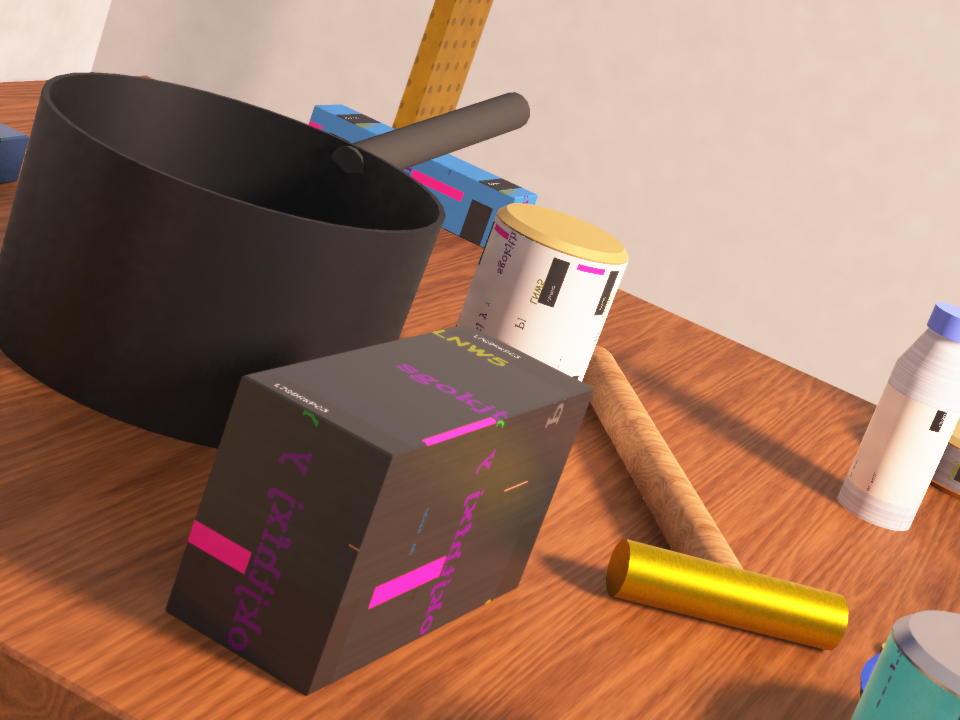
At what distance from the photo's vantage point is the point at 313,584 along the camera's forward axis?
0.708m

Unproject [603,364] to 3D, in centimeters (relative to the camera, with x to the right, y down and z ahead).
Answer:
(7.2, 0.3, 115.3)

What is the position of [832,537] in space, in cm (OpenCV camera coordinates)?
(19.2, 9.7, 108.2)

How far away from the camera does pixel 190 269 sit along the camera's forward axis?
2.854 feet

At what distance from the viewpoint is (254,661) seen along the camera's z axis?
28.50 inches

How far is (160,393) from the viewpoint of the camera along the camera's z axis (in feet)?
2.916

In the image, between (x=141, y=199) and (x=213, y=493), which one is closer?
(x=213, y=493)

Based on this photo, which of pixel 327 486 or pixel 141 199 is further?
pixel 141 199

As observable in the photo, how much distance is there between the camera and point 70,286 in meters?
0.889

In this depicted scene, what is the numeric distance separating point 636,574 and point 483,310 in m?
0.209

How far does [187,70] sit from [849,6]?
1487mm

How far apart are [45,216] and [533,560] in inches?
10.64

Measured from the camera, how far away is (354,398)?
0.728 meters

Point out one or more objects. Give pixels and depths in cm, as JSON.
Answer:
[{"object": "pot", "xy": [198, 266], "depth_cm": 86.9}, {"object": "box", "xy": [373, 500], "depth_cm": 69.3}]

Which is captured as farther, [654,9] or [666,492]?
[654,9]

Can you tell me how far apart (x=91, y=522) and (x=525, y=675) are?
0.183m

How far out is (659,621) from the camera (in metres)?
0.892

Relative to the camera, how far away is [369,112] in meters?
4.284
